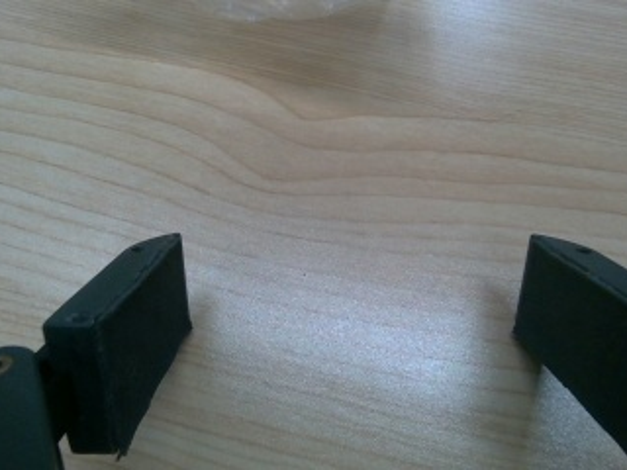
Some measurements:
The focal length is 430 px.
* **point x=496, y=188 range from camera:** 0.122 m
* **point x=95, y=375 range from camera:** 0.059 m
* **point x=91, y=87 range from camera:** 0.142 m
